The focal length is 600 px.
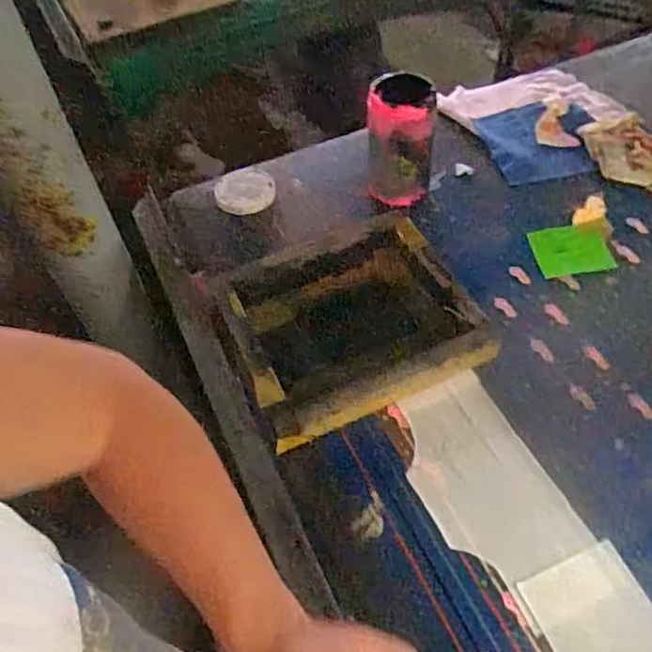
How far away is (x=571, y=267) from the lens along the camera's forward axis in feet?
2.747

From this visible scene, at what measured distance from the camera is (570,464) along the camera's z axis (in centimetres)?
65.5

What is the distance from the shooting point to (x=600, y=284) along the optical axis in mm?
821

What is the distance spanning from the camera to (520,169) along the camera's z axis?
968mm

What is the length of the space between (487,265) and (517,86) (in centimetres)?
45.3

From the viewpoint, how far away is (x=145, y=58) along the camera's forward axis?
152.1cm

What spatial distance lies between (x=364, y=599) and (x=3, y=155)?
0.635m

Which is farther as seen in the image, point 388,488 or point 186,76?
point 186,76

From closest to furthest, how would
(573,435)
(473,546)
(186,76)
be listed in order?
(473,546) → (573,435) → (186,76)

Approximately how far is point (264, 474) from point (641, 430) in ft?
1.407

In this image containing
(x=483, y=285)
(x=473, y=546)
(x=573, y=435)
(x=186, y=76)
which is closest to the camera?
(x=473, y=546)

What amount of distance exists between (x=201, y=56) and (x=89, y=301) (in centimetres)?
96.2

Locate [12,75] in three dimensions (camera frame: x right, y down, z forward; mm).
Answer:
(-323, -258, 620)

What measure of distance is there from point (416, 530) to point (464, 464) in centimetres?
9.3

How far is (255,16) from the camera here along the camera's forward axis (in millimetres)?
1487

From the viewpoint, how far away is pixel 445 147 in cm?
101.3

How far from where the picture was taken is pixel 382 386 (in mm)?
704

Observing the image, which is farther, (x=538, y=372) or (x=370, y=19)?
(x=370, y=19)

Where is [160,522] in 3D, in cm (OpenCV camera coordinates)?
(-12.8, 15.2, 46.5)

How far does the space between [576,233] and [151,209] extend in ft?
2.109

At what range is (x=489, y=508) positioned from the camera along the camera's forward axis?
633mm

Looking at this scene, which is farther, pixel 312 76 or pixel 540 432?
pixel 312 76

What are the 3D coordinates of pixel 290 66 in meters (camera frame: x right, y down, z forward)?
(-0.094, -0.691, 1.600)
